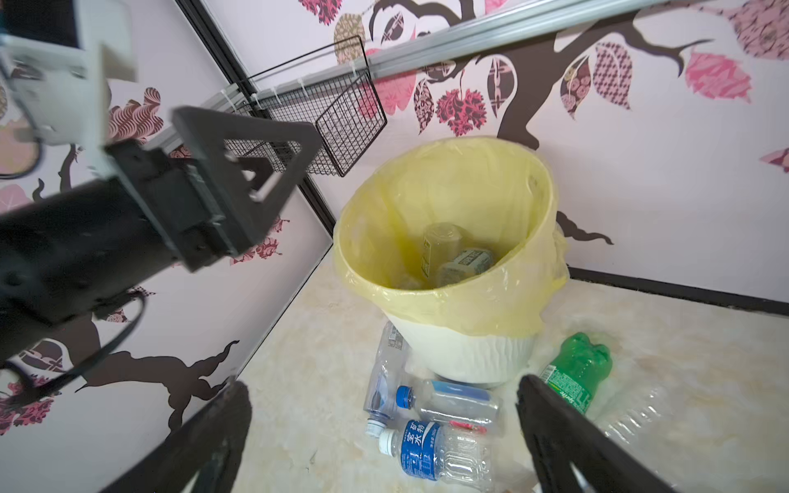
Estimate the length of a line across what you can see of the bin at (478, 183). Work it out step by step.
Actual size ≈ 29.4 cm
Edge pixels: (384, 163), (542, 322)
Size in pixels = √((542 - 384)² + (322 - 163)²) = 224 px
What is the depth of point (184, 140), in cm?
12.5
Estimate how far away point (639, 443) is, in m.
0.350
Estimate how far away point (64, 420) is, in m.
0.486
